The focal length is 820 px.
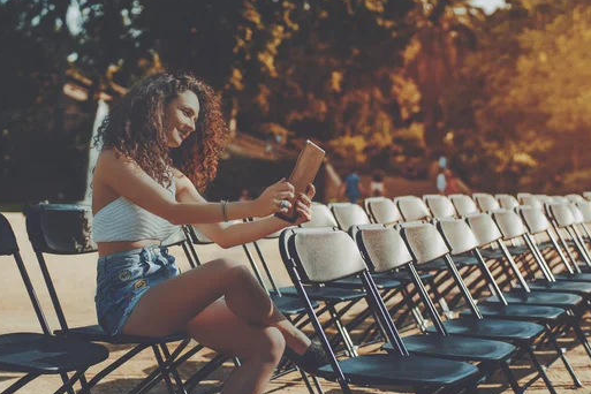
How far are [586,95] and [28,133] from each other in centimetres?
1851

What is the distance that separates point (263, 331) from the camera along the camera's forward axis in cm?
307

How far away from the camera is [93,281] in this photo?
9123mm

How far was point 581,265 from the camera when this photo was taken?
23.3ft

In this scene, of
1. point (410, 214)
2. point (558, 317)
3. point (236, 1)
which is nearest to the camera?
point (558, 317)

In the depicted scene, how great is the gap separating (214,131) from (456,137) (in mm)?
31583

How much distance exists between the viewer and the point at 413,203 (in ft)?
24.2

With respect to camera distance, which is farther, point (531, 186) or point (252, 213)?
point (531, 186)

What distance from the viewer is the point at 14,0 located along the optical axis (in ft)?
94.6

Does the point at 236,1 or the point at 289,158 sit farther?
the point at 289,158

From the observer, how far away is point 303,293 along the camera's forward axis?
3296 millimetres

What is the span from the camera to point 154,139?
3.38 metres

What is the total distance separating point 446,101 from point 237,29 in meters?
17.7

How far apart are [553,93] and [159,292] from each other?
1039 inches

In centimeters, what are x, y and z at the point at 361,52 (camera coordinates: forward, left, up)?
(2047, -163, 360)

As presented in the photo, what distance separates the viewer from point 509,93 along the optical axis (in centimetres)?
2961

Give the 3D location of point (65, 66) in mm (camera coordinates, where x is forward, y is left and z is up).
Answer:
(26670, 7507, 4260)

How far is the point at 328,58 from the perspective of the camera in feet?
71.9

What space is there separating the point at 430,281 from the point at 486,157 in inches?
1113

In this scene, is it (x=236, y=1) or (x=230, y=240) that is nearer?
(x=230, y=240)

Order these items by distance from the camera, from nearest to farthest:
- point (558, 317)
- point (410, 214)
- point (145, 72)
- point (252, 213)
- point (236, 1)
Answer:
point (252, 213) → point (558, 317) → point (410, 214) → point (236, 1) → point (145, 72)

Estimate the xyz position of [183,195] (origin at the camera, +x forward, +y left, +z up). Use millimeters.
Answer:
(3634, 496, 8)

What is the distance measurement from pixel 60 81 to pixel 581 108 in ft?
55.6
